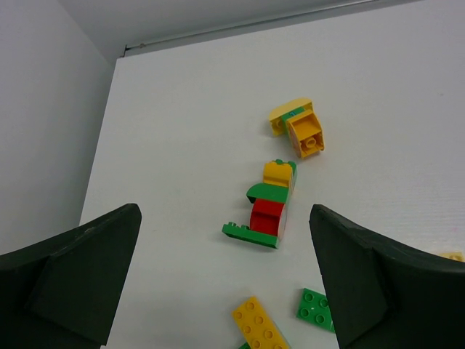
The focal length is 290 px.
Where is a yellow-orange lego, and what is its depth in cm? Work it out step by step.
Location: (277, 174)
Endpoints: (264, 173), (292, 177)
Size in the image = sqrt((292 - 264)**2 + (177 - 173)**2) = 28 px
True size ~ 3.2 cm
Distance = focal length * true size / size in the image = 290 * 3.2 / 28 = 33.1 cm
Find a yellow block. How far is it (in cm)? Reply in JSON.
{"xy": [306, 131], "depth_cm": 34.7}
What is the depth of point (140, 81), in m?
0.52
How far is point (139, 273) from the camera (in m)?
0.37
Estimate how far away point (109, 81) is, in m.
0.62
